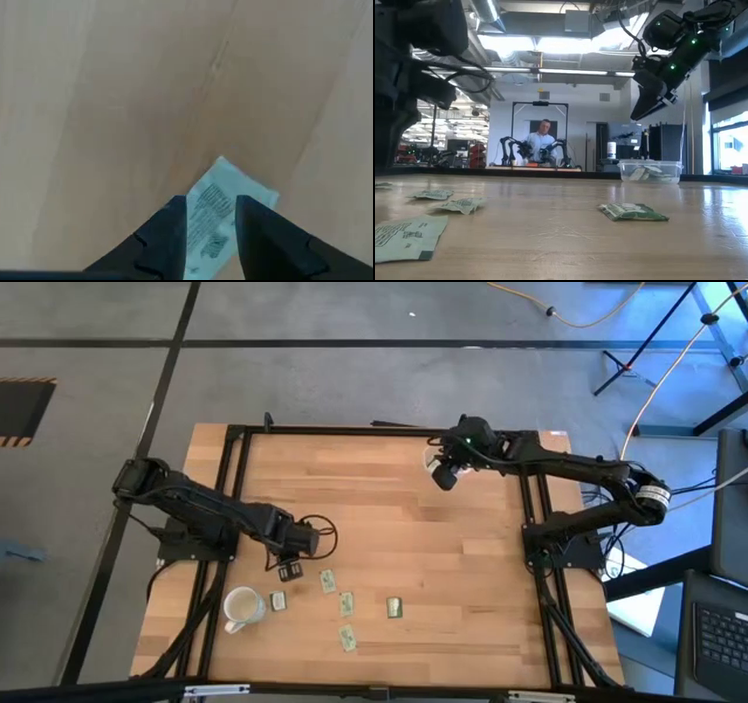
> How far into the scene is the green-and-white sachet seen at <218, 210>, counting from the camera? (Unit: inches)
5.0
> The surface at <322, 122> — depth? (Unit: inches)
4.9
> What is the Euclidean distance between the green-and-white sachet seen at <218, 210> and the surface at <322, 122>? (Unit: inches)
2.1
> Depth to the surface at <96, 94>, please. (Unit: inches)
4.6
> please estimate depth for the surface at <147, 194>
(Unit: inches)
5.0
